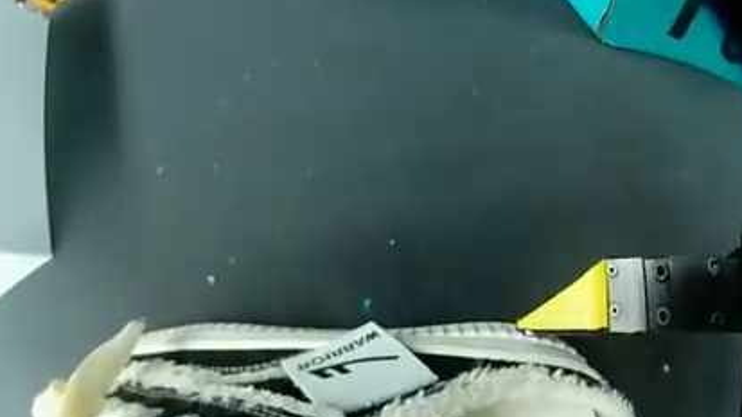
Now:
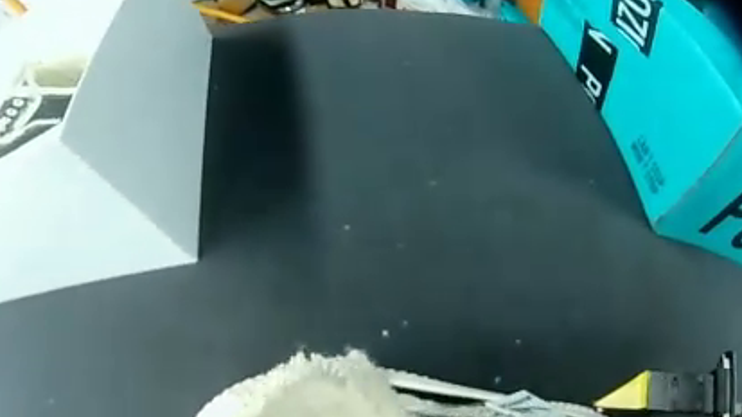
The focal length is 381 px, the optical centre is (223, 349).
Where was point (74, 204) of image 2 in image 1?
out of view
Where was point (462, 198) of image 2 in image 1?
[292, 80]
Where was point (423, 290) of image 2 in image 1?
[253, 211]
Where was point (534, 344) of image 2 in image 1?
[425, 240]
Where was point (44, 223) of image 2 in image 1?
out of view
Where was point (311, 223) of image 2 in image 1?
[134, 178]
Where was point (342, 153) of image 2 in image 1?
[156, 88]
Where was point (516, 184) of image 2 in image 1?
[367, 34]
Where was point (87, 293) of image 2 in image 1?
out of view
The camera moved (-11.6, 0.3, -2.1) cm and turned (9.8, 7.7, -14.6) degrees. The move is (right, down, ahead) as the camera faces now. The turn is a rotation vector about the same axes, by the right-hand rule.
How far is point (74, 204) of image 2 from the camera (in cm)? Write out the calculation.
In image 1: out of view, so can't triangulate
Estimated depth: about 17.5 cm
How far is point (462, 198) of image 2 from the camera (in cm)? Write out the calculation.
In image 1: (292, 80)
Lens distortion: too large to triangulate
Estimated depth: about 20.0 cm
